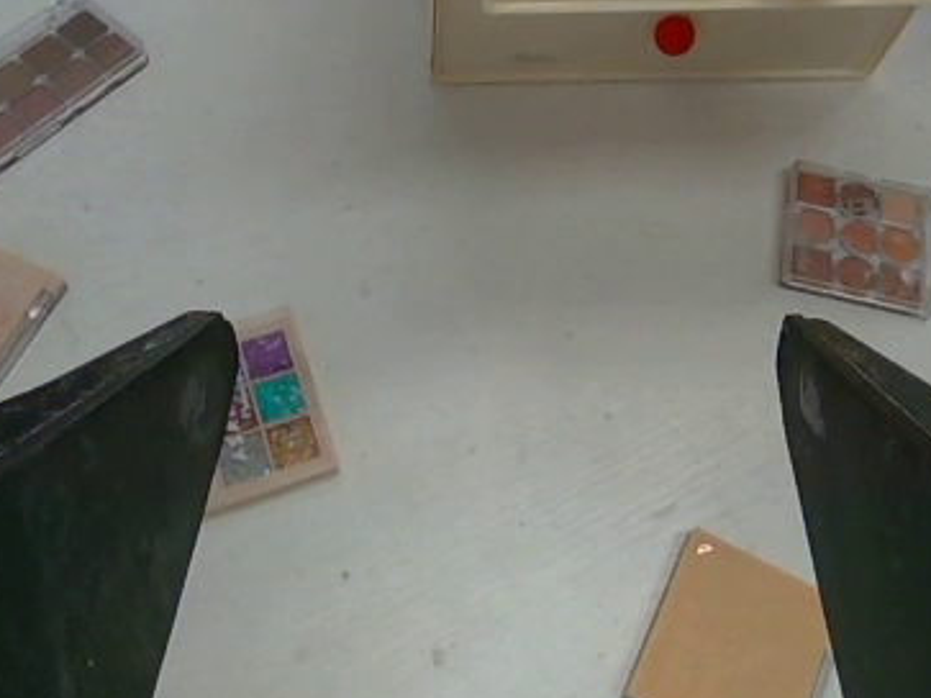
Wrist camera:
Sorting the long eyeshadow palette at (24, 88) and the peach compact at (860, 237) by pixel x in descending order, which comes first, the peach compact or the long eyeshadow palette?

the peach compact

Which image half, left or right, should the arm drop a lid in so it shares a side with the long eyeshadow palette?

left

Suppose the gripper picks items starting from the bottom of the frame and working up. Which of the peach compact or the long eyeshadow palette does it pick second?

the long eyeshadow palette

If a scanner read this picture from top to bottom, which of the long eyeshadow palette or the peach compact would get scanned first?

the long eyeshadow palette

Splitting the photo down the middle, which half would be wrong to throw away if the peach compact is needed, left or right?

right

